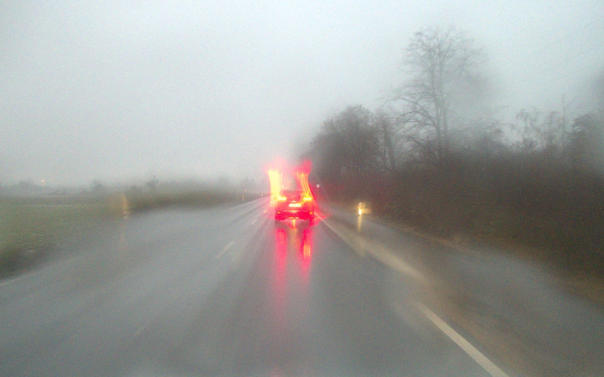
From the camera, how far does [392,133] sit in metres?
39.3

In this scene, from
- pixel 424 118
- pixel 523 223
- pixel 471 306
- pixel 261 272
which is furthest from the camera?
pixel 424 118

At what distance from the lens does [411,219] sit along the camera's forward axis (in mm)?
27335

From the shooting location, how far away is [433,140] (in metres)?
23.8

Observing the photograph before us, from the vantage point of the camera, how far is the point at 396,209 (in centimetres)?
3235

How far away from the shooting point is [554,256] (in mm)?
12734

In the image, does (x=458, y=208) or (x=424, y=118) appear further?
(x=424, y=118)

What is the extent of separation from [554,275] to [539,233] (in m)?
2.86

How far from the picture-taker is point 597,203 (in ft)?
41.9

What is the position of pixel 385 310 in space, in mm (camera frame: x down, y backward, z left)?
(1512, -6937, -1075)

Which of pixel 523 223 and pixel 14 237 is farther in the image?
pixel 14 237

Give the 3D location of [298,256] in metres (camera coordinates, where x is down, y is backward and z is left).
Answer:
(2.71, -22.51, 0.15)

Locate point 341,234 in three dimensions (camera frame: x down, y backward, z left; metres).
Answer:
(1.52, -18.32, -1.35)

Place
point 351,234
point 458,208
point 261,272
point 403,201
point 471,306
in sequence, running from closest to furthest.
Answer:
point 471,306
point 261,272
point 351,234
point 458,208
point 403,201

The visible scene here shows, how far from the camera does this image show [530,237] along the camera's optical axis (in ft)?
48.1

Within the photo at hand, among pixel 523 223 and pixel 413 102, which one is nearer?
pixel 523 223

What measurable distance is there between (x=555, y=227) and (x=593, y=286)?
3538 mm

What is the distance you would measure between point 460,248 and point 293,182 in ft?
27.4

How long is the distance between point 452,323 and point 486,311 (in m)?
1.63

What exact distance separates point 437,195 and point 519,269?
11.2 metres

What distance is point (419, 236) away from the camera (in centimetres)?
2121

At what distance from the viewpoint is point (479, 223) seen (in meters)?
18.0

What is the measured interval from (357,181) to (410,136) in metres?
20.1
